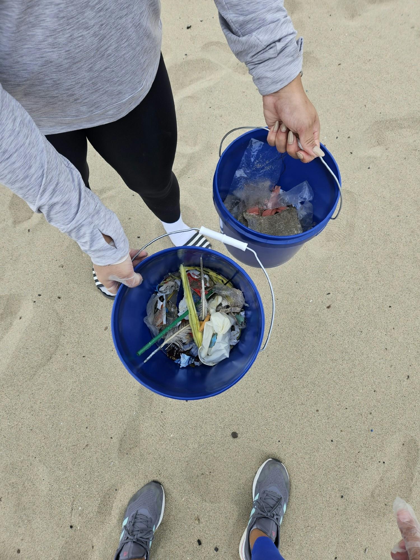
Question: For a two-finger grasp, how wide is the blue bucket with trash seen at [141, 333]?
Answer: around 285 millimeters

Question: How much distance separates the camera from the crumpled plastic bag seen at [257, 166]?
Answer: around 817 millimeters

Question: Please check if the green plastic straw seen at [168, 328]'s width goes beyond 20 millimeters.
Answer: no

